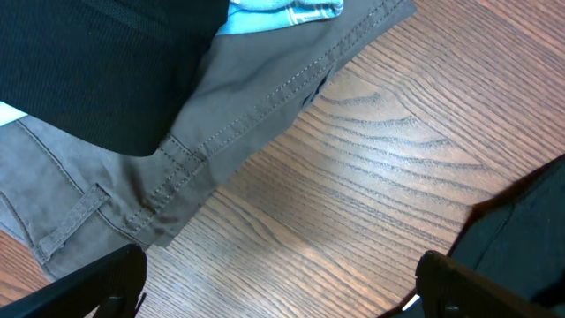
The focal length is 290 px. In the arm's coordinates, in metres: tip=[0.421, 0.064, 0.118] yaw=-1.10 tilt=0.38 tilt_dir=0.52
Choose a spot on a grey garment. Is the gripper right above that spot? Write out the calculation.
Grey garment: pixel (91, 200)
Where the gripper would land: (285, 191)
Offset right in the picture ≈ -0.101 m
Offset up in the picture ≈ 0.008 m (measured parallel to the ground, though from here the point appears below the landing spot)
Picture right, in the arm's axes = (cos(yaw), sin(yaw)) = (cos(-1.10), sin(-1.10)) = (0.454, -0.891)
Picture up, in the arm's axes = (-sin(yaw), cos(yaw)) = (0.891, 0.454)
Move = offset right * picture right + offset up * picture up = -0.101 * (0.454, -0.891) + 0.008 * (0.891, 0.454) = (-0.039, 0.094) m
Goal = tip + move = (0.421, 0.064) + (-0.039, 0.094) = (0.382, 0.158) m
Length of the move = sqrt((-0.039)^2 + 0.094^2) = 0.102 m
Lined up (within 0.02 m)? 0.102 >= 0.02, so no
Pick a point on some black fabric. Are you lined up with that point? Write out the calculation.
Black fabric: pixel (101, 56)
Where the gripper would land: (285, 191)
Offset right in the picture ≈ -0.072 m
Offset up in the picture ≈ 0.072 m
Picture right, in the arm's axes = (cos(yaw), sin(yaw)) = (cos(-1.10), sin(-1.10)) = (0.454, -0.891)
Picture up, in the arm's axes = (-sin(yaw), cos(yaw)) = (0.891, 0.454)
Move = offset right * picture right + offset up * picture up = -0.072 * (0.454, -0.891) + 0.072 * (0.891, 0.454) = (0.031, 0.097) m
Goal = tip + move = (0.421, 0.064) + (0.031, 0.097) = (0.452, 0.161) m
Length of the move = sqrt(0.031^2 + 0.097^2) = 0.102 m
Lined up (within 0.02 m)? 0.102 >= 0.02, so no
